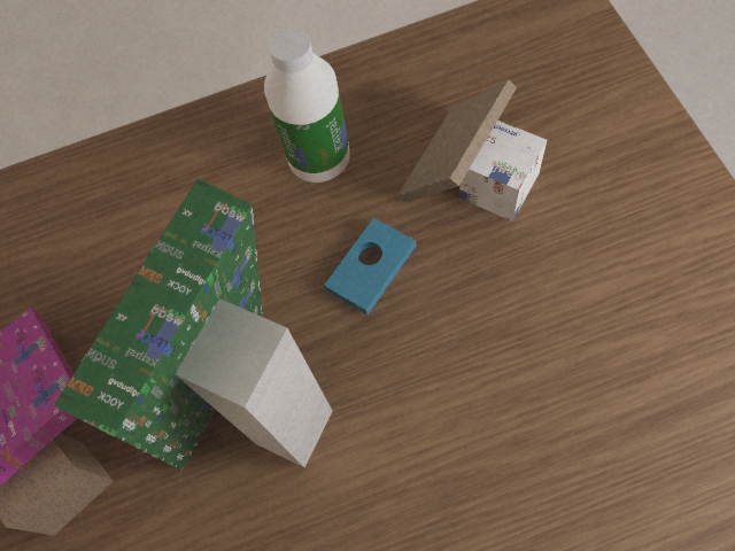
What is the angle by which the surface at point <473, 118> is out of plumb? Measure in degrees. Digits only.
37
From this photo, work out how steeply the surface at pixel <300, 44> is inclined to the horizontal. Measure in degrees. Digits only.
0
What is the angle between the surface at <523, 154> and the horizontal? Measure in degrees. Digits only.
0
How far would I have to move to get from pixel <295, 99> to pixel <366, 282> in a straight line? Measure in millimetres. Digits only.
153
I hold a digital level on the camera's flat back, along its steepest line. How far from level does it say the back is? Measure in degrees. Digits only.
24
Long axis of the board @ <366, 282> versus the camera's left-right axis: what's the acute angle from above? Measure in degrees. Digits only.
56
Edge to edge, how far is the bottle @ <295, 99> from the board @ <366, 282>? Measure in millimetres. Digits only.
58
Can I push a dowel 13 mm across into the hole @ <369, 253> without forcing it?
Yes.
